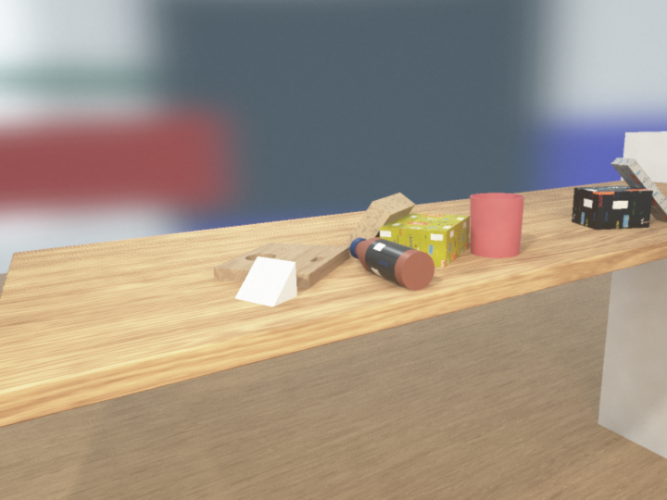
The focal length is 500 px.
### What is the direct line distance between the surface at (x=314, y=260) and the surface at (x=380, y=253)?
10.6 cm

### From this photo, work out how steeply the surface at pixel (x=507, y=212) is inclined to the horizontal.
89°

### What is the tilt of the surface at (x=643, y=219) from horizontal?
90°

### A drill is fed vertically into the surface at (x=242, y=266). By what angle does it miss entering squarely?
2°

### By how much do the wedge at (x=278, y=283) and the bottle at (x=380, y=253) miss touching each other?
10.7 cm

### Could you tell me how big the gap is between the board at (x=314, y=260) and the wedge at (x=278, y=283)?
1.7 cm

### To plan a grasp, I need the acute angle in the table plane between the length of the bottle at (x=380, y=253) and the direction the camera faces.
25°

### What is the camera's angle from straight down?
77°

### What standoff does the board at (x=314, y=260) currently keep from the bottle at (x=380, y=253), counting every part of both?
1.5 cm

